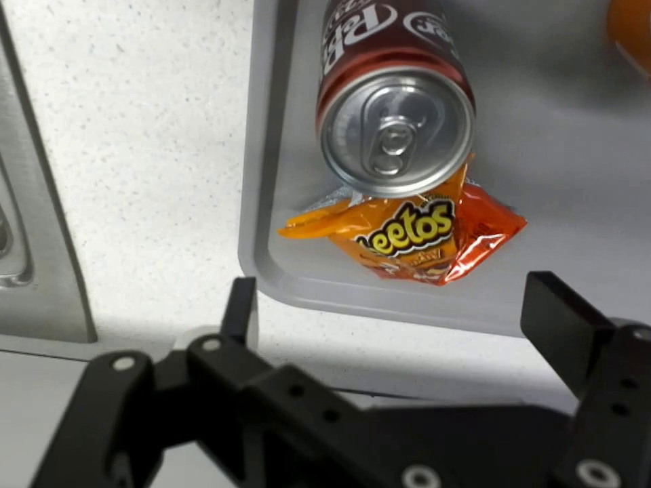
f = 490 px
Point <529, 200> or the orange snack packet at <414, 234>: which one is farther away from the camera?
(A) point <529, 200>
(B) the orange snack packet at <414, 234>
(A)

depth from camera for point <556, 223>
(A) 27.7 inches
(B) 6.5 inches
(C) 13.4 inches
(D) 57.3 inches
(C)

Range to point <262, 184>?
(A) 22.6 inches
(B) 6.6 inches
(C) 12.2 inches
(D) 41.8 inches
(C)

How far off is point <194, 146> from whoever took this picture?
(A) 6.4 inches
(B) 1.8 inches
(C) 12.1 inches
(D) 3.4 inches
(C)

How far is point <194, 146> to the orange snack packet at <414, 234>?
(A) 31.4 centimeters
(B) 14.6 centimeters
(B)

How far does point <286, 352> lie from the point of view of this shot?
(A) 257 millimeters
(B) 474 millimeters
(B)

